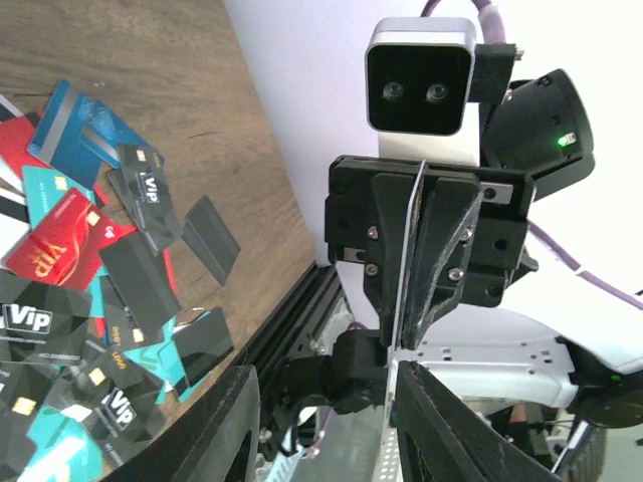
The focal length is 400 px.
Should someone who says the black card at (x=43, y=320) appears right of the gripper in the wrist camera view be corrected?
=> yes
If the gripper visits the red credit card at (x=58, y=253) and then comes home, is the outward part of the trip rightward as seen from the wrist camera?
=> no
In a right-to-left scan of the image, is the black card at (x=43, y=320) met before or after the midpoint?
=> after
